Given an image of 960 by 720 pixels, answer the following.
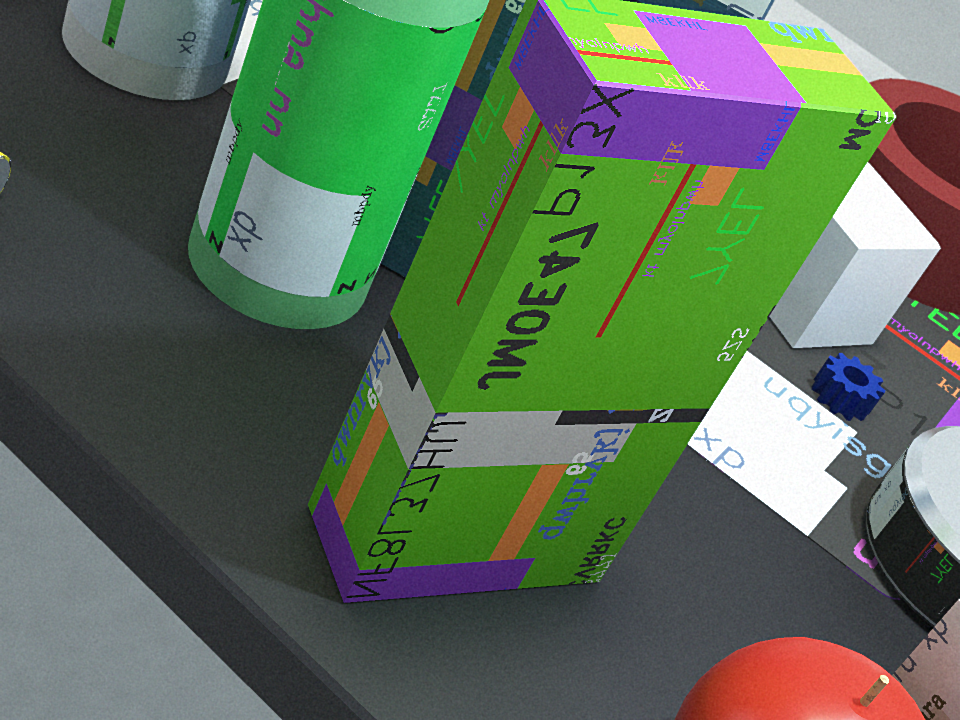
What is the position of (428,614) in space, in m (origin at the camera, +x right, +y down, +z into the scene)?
(-0.015, 0.074, 0.453)

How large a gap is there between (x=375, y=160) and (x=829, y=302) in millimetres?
213

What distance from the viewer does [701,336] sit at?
0.41 m

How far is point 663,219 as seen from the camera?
0.37 meters

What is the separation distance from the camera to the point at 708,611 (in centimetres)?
49.6

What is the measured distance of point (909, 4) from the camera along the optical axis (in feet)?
10.80

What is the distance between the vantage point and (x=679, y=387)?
0.43m

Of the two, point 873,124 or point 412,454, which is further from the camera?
point 412,454

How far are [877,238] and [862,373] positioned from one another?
0.05 metres

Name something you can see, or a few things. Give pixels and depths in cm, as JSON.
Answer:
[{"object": "box", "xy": [586, 291], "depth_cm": 38.2}]

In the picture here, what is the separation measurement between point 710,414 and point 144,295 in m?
0.21

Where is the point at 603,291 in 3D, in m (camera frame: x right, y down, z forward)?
(0.030, -0.017, 0.384)

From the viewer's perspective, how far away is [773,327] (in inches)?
24.76

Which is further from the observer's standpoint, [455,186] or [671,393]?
[671,393]

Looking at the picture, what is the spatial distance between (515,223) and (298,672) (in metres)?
0.15

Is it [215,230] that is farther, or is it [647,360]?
[215,230]

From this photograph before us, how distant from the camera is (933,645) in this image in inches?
17.10

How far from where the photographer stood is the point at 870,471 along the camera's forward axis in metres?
0.58
